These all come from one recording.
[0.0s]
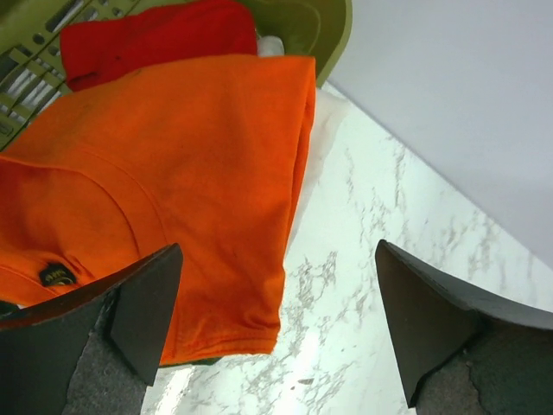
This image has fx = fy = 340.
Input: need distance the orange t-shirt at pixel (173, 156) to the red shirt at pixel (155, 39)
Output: 182 mm
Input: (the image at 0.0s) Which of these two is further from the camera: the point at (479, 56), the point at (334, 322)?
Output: the point at (334, 322)
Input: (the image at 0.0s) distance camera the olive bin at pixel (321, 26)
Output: 336 mm
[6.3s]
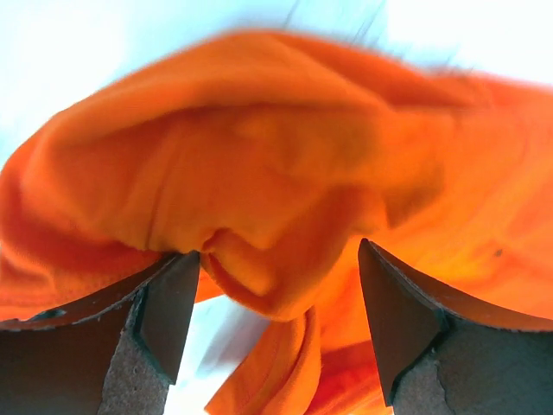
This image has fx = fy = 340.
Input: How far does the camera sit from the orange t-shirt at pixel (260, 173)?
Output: 138 mm
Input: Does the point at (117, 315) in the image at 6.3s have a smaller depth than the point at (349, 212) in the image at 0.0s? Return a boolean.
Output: true
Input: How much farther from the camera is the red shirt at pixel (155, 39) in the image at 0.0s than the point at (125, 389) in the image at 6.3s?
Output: 254 mm
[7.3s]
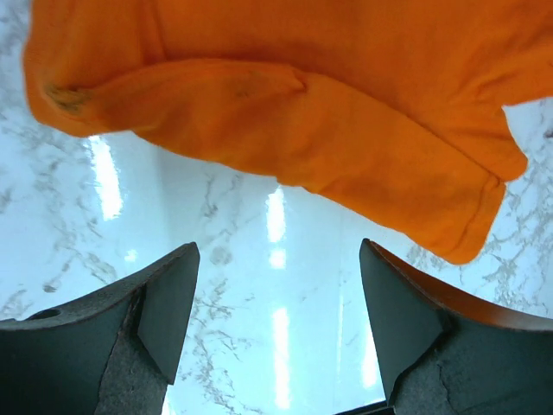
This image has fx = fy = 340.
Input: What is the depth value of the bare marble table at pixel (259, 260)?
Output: 214 mm
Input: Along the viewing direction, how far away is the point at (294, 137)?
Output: 175 mm
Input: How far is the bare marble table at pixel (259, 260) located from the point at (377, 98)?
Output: 118 mm
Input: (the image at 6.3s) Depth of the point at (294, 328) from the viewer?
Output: 172 mm
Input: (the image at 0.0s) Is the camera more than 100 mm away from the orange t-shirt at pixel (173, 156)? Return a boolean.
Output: true
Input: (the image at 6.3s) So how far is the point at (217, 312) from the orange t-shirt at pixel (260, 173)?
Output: 81 mm
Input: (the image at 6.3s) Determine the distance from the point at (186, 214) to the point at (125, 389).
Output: 66 mm
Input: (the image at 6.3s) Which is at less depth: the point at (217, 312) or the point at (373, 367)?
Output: the point at (217, 312)
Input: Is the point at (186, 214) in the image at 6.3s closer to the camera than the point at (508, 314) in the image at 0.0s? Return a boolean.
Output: false
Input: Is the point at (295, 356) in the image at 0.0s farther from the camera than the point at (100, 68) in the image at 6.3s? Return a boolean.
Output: true
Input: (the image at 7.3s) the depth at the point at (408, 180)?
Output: 213 mm
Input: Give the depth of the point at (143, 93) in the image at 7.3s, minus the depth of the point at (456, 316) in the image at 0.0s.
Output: 66 mm
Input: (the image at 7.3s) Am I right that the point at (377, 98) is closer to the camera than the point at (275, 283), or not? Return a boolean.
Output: true
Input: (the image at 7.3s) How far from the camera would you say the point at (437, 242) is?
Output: 227 mm
